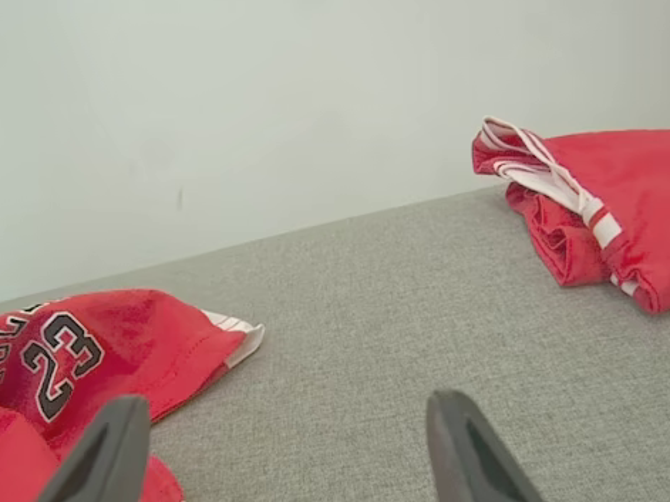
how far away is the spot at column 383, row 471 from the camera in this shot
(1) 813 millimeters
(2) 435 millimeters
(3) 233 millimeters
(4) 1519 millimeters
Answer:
(3) 233 millimeters
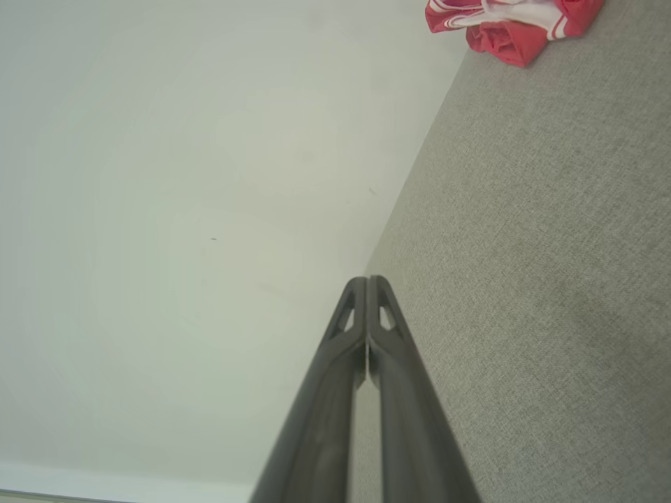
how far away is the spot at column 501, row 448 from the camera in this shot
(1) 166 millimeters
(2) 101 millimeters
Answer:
(1) 166 millimeters
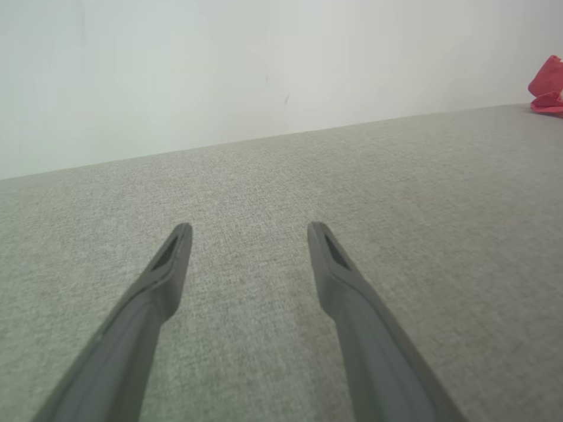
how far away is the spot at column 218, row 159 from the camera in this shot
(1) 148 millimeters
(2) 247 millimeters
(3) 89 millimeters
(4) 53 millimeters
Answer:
(2) 247 millimeters
